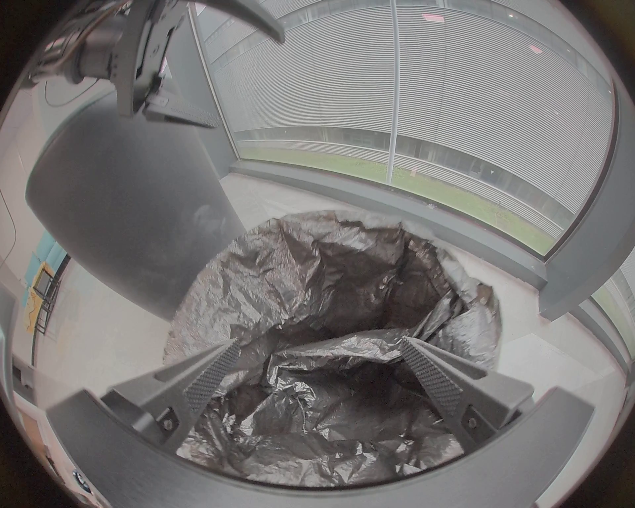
point-to-point distance the surface at <243, 200>–the surface at <200, 249>	47 centimetres
the surface at <360, 238> distance from viewpoint	14 centimetres
the surface at <200, 249> depth estimate	25 centimetres
closer to camera (the surface at <245, 271> vs the surface at <292, 96>)	The surface at <245, 271>
lens-to-surface at <243, 200> distance	65 centimetres
true distance the surface at <245, 271> to the surface at <360, 238>	11 centimetres
camera distance difference the surface at <237, 144> vs the surface at <403, 206>	36 centimetres
